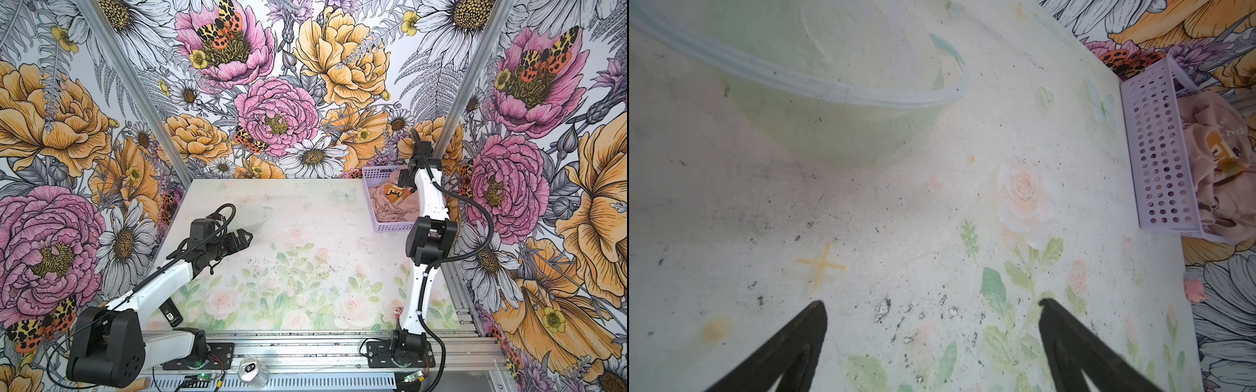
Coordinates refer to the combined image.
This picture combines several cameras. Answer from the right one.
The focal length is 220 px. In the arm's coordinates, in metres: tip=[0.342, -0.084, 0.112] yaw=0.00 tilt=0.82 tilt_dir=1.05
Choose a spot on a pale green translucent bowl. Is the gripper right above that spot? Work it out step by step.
Pale green translucent bowl: pixel (832, 129)
Going straight down, the gripper lands at: (874, 281)
Offset right in the picture ≈ -0.042 m
Offset up in the picture ≈ 0.115 m
Picture right, in the arm's axes = (cos(yaw), sin(yaw)) = (cos(0.00), sin(0.00)) = (1.000, 0.000)
Picture up, in the arm's axes = (-sin(yaw), cos(yaw)) = (0.000, 1.000)
Move = offset right · picture right + offset up · picture up = -0.042 · (1.000, 0.000) + 0.115 · (0.000, 1.000) = (-0.042, 0.115) m
New position = tip + move = (0.342, -0.084) + (-0.042, 0.115) = (0.300, 0.031) m
Length of the move = √((-0.042)² + 0.115²) = 0.122 m
Lined up (within 0.02 m)? 0.122 ≥ 0.02, so no
